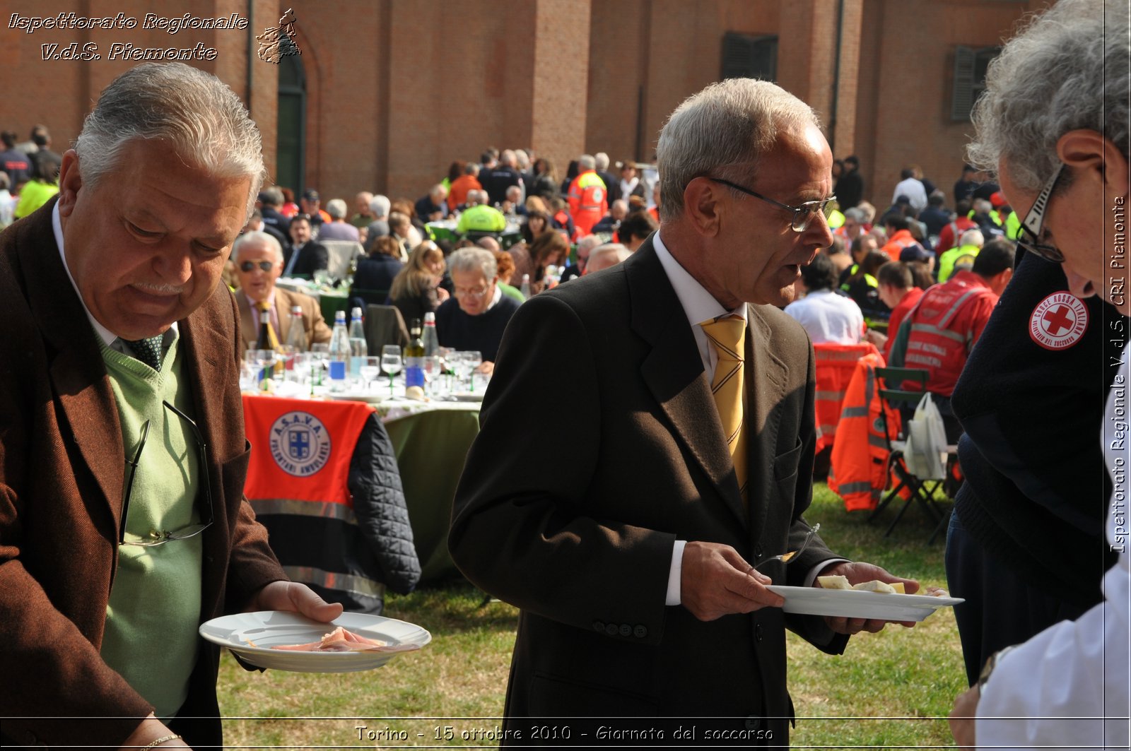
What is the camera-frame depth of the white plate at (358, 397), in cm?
613.7
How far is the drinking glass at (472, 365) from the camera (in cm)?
686.7
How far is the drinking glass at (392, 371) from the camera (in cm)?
644.5
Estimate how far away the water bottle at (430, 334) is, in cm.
700.0
